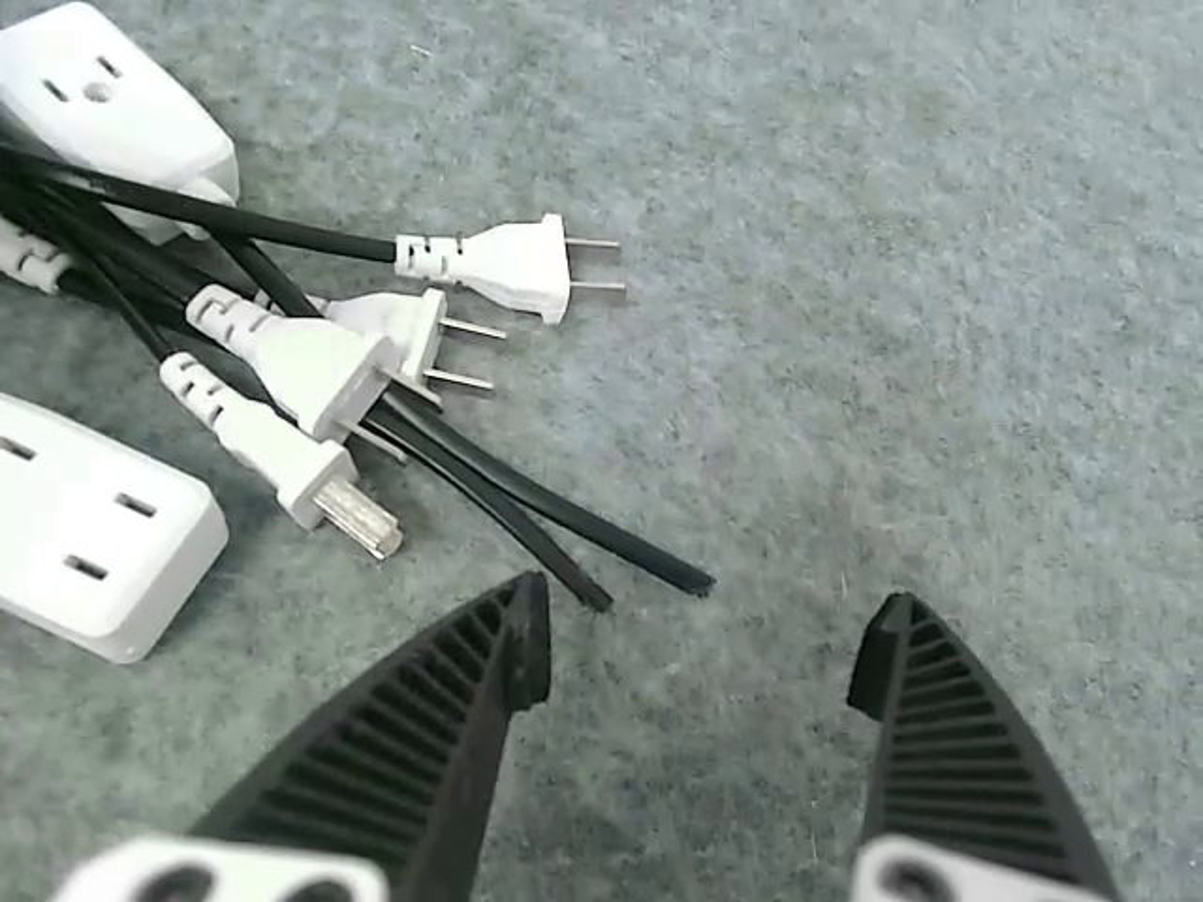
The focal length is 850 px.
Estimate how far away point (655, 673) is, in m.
0.169
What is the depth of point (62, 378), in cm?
16.7
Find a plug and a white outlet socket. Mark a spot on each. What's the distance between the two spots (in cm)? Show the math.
Plug: at (311, 474), depth ≈ 15.6 cm
White outlet socket: at (81, 85), depth ≈ 17.4 cm
Offset in the image plane ≈ 9.6 cm
Depth offset = 17.4 - 15.6 = 1.8 cm
Total distance = √(offset in the image plane² + depth offset²) = √(9.6² + 1.8²) = 9.8 cm
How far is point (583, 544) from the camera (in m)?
0.177
